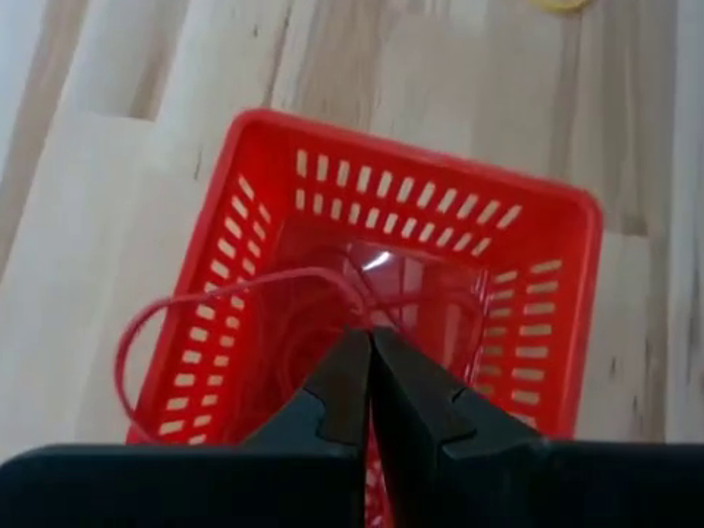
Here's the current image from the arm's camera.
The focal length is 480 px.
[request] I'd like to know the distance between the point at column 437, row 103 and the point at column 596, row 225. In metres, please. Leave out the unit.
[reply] 0.10
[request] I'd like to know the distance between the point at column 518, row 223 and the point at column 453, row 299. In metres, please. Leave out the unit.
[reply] 0.04
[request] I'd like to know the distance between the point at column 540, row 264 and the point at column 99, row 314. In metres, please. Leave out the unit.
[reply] 0.16
